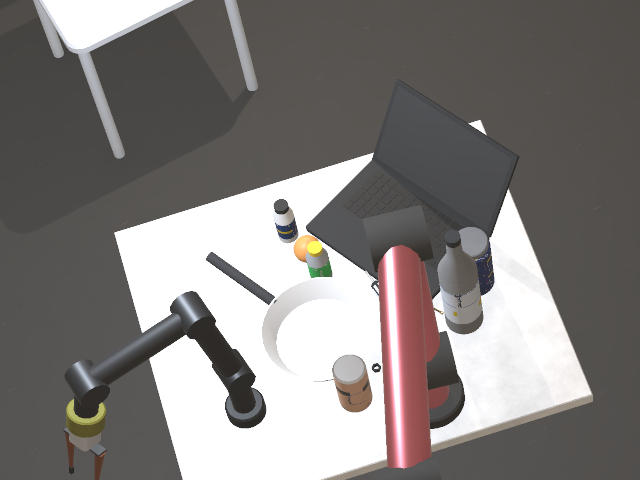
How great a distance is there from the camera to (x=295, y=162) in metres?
5.529

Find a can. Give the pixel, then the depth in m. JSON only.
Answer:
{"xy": [352, 383], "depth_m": 4.269}

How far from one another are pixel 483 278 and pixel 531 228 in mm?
937

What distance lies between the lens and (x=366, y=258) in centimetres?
454.5

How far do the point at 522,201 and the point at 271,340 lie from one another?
1.127 meters

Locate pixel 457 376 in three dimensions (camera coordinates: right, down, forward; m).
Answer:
(0.259, 0.258, 4.208)

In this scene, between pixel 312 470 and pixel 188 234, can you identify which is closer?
pixel 312 470

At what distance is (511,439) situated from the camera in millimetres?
5036

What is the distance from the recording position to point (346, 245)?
4569 millimetres

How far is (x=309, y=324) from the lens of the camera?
14.722ft

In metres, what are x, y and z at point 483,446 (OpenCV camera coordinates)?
(0.369, 0.466, 5.035)

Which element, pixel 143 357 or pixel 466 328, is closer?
pixel 143 357

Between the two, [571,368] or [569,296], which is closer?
[571,368]

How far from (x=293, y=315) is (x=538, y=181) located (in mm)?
1112

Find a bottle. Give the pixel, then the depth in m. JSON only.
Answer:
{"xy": [285, 221], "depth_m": 4.539}

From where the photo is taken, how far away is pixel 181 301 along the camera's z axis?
403.6cm

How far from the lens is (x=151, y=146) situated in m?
5.613

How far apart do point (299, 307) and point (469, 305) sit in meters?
0.372

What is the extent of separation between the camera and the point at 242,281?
14.766ft
